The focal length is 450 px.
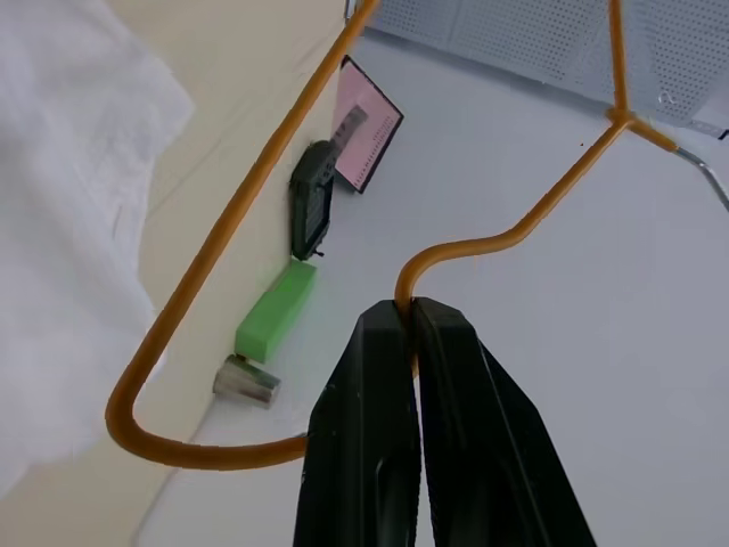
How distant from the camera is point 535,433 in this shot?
6.3 cm

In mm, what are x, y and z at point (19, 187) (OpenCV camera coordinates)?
(-152, -38, 196)

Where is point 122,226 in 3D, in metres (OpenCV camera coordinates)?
(-0.148, -0.029, 0.275)

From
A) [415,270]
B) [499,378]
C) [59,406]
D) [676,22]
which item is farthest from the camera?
[676,22]

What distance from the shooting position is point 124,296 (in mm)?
287

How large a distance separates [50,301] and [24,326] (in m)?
0.017

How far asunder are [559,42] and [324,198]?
69.1 cm

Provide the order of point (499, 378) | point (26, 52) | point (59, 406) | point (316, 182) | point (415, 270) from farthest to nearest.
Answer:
point (316, 182)
point (59, 406)
point (26, 52)
point (415, 270)
point (499, 378)

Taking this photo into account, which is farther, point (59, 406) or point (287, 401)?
point (287, 401)

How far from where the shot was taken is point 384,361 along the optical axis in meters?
0.073

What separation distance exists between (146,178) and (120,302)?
0.081 metres

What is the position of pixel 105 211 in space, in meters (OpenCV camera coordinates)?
(-0.147, -0.036, 0.256)

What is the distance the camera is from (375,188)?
845mm

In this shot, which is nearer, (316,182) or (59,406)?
(59,406)

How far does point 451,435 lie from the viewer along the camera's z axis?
6.2 centimetres

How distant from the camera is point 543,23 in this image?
0.939 m

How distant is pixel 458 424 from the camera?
0.063 m

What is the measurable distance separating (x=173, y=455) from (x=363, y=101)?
896 mm

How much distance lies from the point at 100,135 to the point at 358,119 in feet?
2.276

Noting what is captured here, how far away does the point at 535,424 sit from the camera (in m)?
0.065

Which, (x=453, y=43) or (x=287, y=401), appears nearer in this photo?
(x=287, y=401)

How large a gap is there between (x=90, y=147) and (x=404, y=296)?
8.12 inches

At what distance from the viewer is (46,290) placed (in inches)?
9.14
